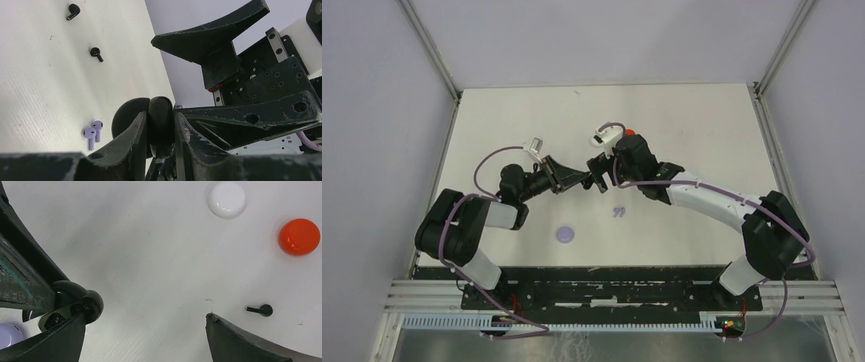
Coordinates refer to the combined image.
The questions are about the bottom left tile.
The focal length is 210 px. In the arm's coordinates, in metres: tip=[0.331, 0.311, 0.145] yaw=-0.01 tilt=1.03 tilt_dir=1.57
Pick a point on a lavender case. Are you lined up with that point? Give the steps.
Lavender case: pixel (1, 337)
Going straight down, the gripper lands at: (146, 320)
Gap right in the image ≈ -0.181 m
Gap up in the image ≈ -0.023 m
Image right, in the arm's axes = (cos(yaw), sin(yaw)) = (cos(-0.01), sin(-0.01)) = (1.000, -0.010)
Image up, in the arm's axes = (-sin(yaw), cos(yaw)) = (0.010, 1.000)
Move = gap right × image right + gap up × image up = -0.181 × (1.000, -0.010) + (-0.023) × (0.010, 1.000) = (-0.181, -0.021) m
Goal = tip + move = (0.331, 0.311) + (-0.181, -0.021) = (0.150, 0.290) m
Length of the move = √((-0.181)² + (-0.021)²) = 0.182 m
Lined up (within 0.02 m)? 0.182 ≥ 0.02, so no
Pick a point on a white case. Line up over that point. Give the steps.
White case: pixel (227, 199)
Going straight down, the gripper lands at: (146, 320)
Gap right in the image ≈ 0.107 m
Gap up in the image ≈ 0.160 m
Image right, in the arm's axes = (cos(yaw), sin(yaw)) = (cos(-0.01), sin(-0.01)) = (1.000, -0.010)
Image up, in the arm's axes = (-sin(yaw), cos(yaw)) = (0.010, 1.000)
Move = gap right × image right + gap up × image up = 0.107 × (1.000, -0.010) + 0.160 × (0.010, 1.000) = (0.109, 0.159) m
Goal = tip + move = (0.331, 0.311) + (0.109, 0.159) = (0.440, 0.470) m
Length of the move = √(0.109² + 0.159²) = 0.193 m
Lined up already (within 0.02 m)? 0.193 ≥ 0.02, so no
